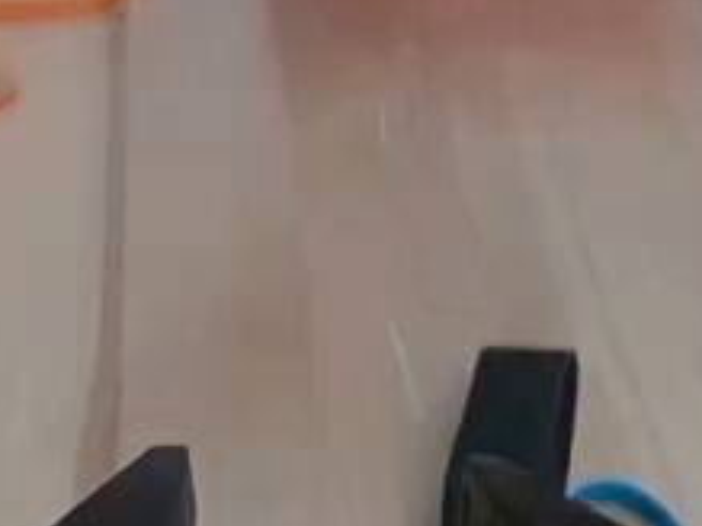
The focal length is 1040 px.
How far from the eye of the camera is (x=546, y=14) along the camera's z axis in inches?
13.73

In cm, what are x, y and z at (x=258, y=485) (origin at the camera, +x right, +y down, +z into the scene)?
(-2.1, 5.0, 23.0)

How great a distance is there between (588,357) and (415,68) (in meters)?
0.112

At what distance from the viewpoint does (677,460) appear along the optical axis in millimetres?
245

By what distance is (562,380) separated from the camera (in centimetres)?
23.0

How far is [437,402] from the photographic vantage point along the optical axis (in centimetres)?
24.9

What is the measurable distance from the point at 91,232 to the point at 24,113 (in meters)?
0.052

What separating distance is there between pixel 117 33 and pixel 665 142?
16.9cm

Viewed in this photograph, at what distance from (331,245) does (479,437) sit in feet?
0.254

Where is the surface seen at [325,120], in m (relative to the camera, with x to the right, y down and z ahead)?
(-0.008, -0.041, 0.308)

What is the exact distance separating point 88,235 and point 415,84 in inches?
4.39

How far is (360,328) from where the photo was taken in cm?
26.1

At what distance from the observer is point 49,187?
0.925ft

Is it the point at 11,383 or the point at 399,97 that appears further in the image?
the point at 399,97

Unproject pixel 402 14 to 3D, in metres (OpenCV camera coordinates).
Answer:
(0.015, -0.080, 0.344)

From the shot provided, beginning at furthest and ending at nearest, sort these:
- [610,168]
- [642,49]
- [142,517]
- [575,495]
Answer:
1. [642,49]
2. [610,168]
3. [575,495]
4. [142,517]

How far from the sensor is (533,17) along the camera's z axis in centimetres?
34.7

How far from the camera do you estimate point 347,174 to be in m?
0.295

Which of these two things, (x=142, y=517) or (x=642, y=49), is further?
(x=642, y=49)

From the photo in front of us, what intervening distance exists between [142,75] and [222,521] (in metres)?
0.149

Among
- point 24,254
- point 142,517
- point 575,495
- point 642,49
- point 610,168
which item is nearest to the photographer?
point 142,517

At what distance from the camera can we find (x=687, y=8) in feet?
1.170

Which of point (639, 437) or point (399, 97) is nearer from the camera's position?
point (639, 437)
